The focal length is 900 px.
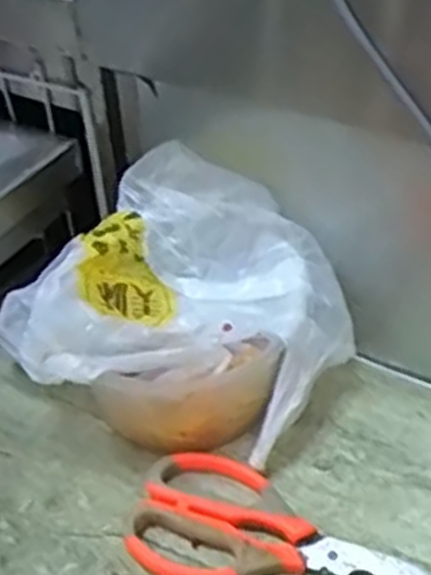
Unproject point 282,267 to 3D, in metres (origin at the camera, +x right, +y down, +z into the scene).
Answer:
(0.046, -0.014, 0.617)

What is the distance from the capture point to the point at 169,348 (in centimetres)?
59.3

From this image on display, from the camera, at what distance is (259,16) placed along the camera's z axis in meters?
0.893

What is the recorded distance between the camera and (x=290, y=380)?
0.570 meters

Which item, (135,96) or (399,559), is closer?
(399,559)

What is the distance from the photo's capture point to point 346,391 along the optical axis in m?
0.644

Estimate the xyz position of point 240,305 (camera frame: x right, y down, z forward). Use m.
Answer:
(0.017, 0.012, 0.626)

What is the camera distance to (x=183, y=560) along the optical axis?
556mm

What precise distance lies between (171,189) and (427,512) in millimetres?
284

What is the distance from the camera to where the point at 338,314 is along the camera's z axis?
61.0 centimetres

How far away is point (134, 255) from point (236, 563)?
22.7cm

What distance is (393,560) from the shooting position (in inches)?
21.21

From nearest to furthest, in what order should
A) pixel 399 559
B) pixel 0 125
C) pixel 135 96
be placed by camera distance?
pixel 399 559, pixel 135 96, pixel 0 125

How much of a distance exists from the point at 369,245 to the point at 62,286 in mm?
226

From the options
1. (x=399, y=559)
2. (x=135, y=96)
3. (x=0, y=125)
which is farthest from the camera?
(x=0, y=125)

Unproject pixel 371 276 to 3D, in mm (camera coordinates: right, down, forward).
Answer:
(115, -8, 664)

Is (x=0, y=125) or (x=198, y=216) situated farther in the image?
(x=0, y=125)

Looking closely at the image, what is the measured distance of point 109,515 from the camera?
0.585m

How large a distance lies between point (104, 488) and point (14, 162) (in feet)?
0.879

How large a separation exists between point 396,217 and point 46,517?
341 millimetres

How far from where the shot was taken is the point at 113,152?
718 mm

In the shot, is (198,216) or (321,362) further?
(198,216)

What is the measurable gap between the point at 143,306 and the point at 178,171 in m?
0.101
